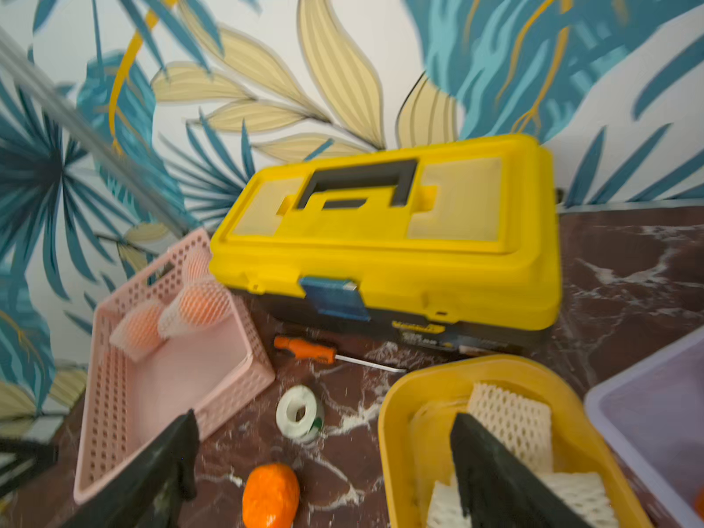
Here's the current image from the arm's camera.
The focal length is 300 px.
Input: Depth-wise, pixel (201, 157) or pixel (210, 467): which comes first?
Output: Closer: pixel (210, 467)
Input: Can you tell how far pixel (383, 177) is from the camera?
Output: 12.4 inches from the camera.
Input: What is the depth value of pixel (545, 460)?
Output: Around 10.4 inches.
